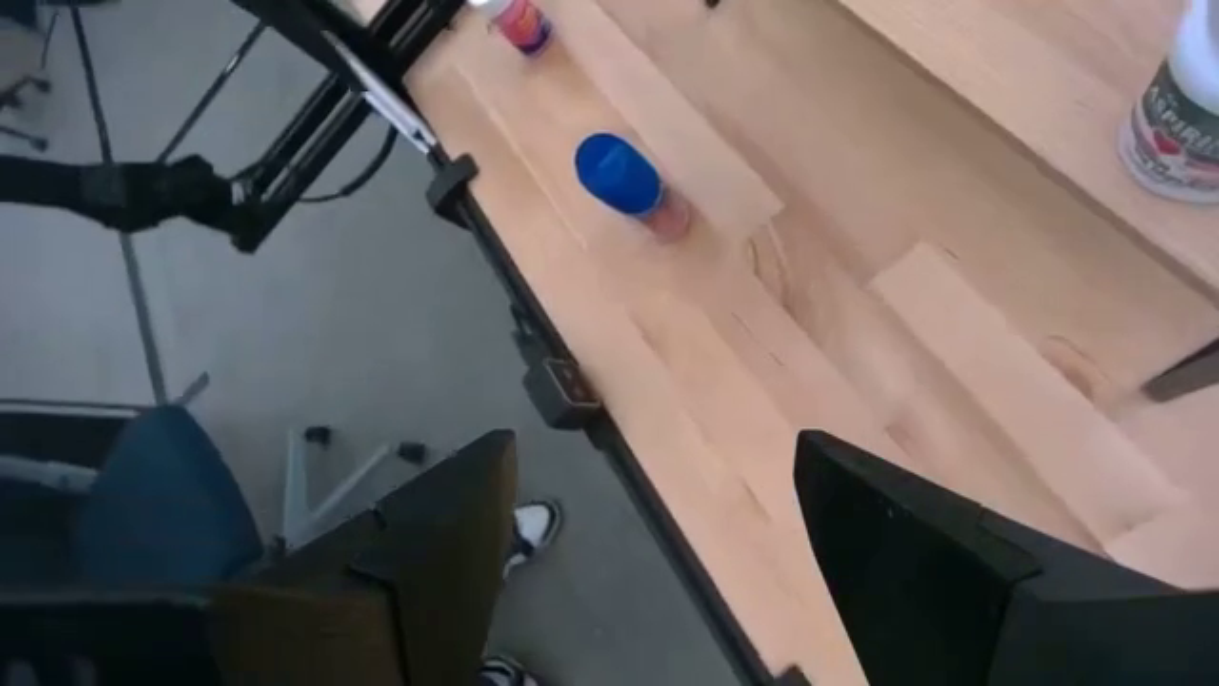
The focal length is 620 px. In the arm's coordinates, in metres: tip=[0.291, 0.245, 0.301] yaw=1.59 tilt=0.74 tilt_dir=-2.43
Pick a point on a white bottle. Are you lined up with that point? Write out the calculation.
White bottle: at (1170, 132)
Going straight down, the gripper lands at: (879, 460)
Offset right in the picture ≈ 0.110 m
Offset up in the picture ≈ 0.098 m
Picture right, in the arm's axes = (cos(yaw), sin(yaw)) = (cos(1.59), sin(1.59)) = (-0.019, 1.000)
Picture up, in the arm's axes = (-sin(yaw), cos(yaw)) = (-1.000, -0.019)
Move = offset right × picture right + offset up × picture up = 0.110 × (-0.019, 1.000) + 0.098 × (-1.000, -0.019) = (-0.100, 0.108) m
New position = tip + move = (0.291, 0.245) + (-0.100, 0.108) = (0.191, 0.353) m
Length of the move = √((-0.100)² + 0.108²) = 0.147 m
Lined up (within 0.02 m)? 0.147 ≥ 0.02, so no
